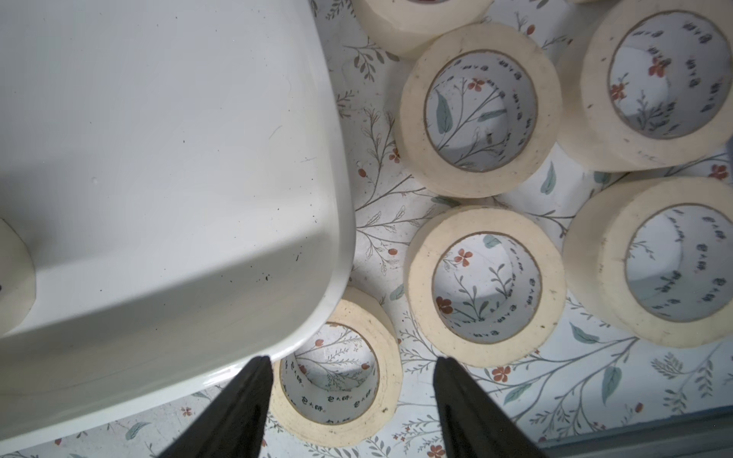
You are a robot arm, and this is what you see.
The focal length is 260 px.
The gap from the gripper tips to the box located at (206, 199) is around 212 mm.
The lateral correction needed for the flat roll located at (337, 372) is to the left.
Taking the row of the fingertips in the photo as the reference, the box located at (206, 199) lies above it.
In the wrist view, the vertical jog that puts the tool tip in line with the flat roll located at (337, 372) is 138 mm down.
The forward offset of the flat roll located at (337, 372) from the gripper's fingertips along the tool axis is 98 mm.
